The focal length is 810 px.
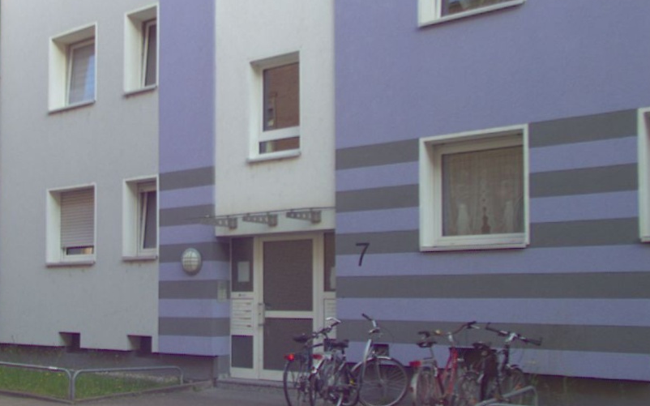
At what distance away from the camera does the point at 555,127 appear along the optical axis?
9.85 metres

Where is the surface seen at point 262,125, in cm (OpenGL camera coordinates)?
(-94, 113, -1219)

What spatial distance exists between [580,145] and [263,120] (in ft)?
14.5

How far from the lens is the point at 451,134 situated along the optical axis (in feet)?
34.3

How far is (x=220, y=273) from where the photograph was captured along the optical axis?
1221 centimetres

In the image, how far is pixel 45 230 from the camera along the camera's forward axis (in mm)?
14034

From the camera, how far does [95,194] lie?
13.5m

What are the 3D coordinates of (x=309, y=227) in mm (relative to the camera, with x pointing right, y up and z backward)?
(-240, -322, -11344)

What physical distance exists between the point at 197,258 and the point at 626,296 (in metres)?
5.73

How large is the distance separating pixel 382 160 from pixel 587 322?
3.04 metres

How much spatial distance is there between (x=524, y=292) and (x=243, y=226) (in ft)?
13.2

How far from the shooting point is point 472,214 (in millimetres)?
10648

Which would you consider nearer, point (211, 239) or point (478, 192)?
point (478, 192)

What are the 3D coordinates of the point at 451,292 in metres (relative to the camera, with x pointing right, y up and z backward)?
(1.45, -1.05, -10.25)

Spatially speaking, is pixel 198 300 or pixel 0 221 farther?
pixel 0 221

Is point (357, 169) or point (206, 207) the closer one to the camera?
point (357, 169)

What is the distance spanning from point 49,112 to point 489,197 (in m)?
7.92

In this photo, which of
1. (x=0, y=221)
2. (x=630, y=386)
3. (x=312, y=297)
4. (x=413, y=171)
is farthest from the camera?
(x=0, y=221)

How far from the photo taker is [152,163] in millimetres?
12847

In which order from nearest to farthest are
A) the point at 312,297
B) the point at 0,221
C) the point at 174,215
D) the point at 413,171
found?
the point at 413,171 → the point at 312,297 → the point at 174,215 → the point at 0,221

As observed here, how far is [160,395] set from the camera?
36.5ft

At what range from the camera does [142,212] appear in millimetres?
13460

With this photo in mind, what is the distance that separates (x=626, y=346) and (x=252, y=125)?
222 inches
